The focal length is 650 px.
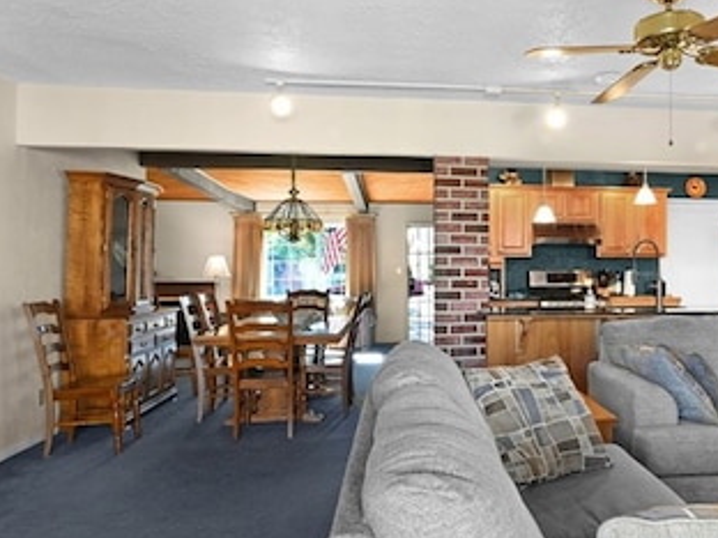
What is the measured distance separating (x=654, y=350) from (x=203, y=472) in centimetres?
273

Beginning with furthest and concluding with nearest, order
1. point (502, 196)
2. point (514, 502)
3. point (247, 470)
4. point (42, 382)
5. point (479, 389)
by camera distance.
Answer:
point (502, 196), point (42, 382), point (247, 470), point (479, 389), point (514, 502)

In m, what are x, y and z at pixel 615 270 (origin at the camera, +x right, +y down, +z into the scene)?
(2.99, 0.02, 7.15)

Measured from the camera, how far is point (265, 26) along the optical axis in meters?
3.33

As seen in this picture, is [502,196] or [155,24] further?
[502,196]

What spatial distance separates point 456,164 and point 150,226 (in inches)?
117

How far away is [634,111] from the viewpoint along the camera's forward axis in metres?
4.58

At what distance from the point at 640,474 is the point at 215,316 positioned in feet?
16.1

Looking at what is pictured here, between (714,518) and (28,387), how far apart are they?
15.5 ft

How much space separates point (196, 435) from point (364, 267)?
16.8ft

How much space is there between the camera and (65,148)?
15.9ft

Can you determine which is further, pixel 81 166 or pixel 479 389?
pixel 81 166

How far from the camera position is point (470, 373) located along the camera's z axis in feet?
9.06

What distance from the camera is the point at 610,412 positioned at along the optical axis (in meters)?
3.17

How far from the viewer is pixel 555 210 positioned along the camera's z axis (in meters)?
6.87

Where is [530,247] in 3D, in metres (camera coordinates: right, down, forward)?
(1.89, -0.24, 6.88)

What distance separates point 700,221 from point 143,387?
6261 millimetres

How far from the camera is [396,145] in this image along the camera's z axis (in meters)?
4.65

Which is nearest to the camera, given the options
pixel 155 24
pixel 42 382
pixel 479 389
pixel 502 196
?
pixel 479 389

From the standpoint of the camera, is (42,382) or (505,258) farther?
(505,258)

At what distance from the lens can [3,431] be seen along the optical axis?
4650 millimetres

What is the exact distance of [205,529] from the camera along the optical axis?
326 cm

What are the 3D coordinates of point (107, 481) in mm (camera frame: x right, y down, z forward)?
(-1366, 1205, 4082)
